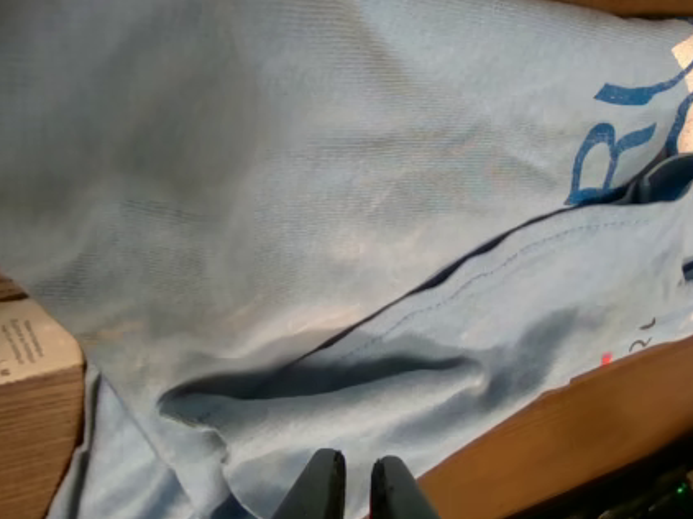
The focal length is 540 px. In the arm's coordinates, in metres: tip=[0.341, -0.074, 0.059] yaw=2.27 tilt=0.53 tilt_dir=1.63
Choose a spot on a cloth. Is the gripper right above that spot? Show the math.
Cloth: pixel (291, 181)
Going straight down, the gripper lands at: (249, 252)
Error right in the picture ≈ 0.013 m
Error up in the picture ≈ 0.017 m
Picture right, in the arm's axes = (cos(yaw), sin(yaw)) = (cos(2.27), sin(2.27)) = (-0.644, 0.765)
Picture up, in the arm's axes = (-sin(yaw), cos(yaw)) = (-0.765, -0.644)
Move = error right × picture right + error up × picture up = 0.013 × (-0.644, 0.765) + 0.017 × (-0.765, -0.644) = (-0.021, -0.001) m
New position = tip + move = (0.341, -0.074) + (-0.021, -0.001) = (0.320, -0.075) m
Distance to move = √((-0.021)² + (-0.001)²) = 0.021 m
Lined up (within 0.02 m)? 0.021 ≥ 0.02, so no
